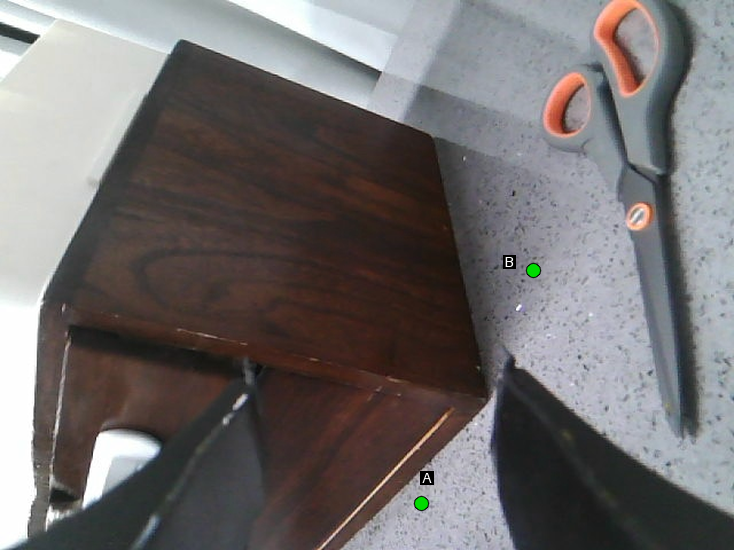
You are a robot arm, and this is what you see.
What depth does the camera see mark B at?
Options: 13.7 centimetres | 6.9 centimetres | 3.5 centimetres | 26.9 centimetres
26.9 centimetres
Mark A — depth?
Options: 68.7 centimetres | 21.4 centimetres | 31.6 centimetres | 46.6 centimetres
31.6 centimetres
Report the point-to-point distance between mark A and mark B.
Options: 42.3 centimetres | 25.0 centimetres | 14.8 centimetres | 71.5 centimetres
14.8 centimetres
